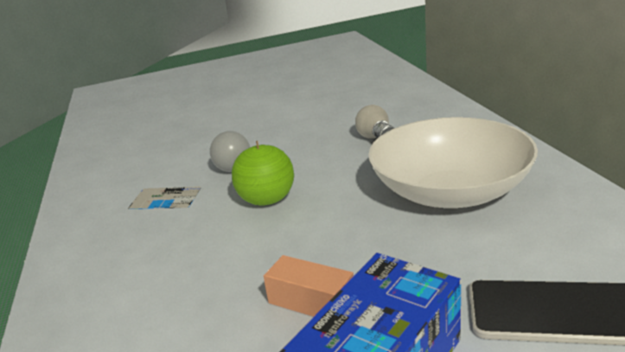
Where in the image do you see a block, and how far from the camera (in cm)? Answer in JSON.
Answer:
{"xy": [303, 284], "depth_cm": 50.5}

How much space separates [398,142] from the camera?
735 millimetres

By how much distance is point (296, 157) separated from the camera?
2.675 feet

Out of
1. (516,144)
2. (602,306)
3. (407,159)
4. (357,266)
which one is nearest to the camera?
(602,306)

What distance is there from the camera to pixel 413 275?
453mm

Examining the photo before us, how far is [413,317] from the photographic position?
1.347 feet

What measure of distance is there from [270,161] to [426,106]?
35.4 cm

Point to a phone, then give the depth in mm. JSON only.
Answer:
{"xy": [567, 312], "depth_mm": 478}

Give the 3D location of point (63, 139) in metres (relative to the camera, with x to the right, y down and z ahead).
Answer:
(-0.438, -0.064, 0.993)

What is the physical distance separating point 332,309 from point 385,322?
0.136ft

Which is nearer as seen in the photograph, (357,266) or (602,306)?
(602,306)

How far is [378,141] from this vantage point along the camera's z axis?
0.710 meters

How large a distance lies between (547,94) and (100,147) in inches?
30.84

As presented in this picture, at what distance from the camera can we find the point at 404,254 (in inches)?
23.06

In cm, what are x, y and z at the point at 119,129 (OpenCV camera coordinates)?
(-34.1, -8.3, 100.4)

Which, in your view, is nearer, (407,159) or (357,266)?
(357,266)

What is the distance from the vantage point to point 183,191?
2.504ft

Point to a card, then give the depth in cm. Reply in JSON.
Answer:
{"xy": [165, 198], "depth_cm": 75.2}

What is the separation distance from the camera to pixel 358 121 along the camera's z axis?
0.822m

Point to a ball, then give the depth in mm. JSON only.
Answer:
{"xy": [227, 149], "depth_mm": 764}

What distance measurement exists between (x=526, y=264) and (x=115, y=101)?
0.876 meters
